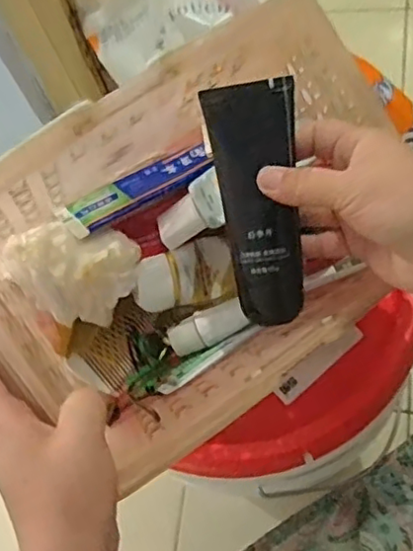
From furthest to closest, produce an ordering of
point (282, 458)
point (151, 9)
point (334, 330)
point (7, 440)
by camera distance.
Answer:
1. point (151, 9)
2. point (282, 458)
3. point (334, 330)
4. point (7, 440)

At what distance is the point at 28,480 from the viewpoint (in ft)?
0.949

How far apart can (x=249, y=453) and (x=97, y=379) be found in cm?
12.0

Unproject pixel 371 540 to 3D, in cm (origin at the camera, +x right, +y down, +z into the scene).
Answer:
(14.4, 23.0, 51.8)

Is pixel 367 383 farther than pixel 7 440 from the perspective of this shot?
Yes

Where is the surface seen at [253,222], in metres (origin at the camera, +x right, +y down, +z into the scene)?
(0.027, -0.030, 0.360)

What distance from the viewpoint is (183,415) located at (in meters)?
0.348

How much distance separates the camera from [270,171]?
34.4 centimetres

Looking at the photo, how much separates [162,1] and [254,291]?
573 millimetres

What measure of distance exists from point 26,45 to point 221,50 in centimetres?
50.4

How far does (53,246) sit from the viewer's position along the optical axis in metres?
0.400

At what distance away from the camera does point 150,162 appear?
18.59 inches

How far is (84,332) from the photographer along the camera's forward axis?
43.2cm

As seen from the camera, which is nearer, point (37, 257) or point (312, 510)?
point (37, 257)

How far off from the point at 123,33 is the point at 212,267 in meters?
0.518

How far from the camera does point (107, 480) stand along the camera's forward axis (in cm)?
30.0

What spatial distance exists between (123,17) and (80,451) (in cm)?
69.3

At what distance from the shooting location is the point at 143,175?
44.9 centimetres

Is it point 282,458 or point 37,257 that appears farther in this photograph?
point 282,458

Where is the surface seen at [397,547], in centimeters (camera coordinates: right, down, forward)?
(16.2, 23.1, 50.6)

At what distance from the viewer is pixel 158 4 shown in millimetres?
817

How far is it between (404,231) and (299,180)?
0.062 metres

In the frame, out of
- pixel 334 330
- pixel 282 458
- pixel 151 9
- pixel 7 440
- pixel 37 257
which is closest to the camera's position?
pixel 7 440
